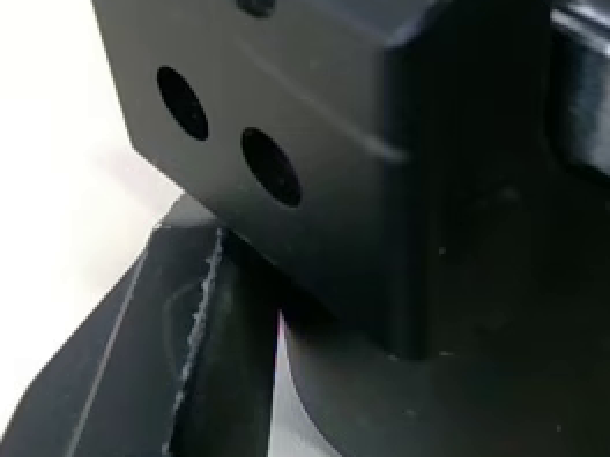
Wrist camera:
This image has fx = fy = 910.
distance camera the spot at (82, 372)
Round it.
About 0.07 m.

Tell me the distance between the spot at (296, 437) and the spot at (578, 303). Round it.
My estimate is 0.04 m.

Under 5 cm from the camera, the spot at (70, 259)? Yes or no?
No.

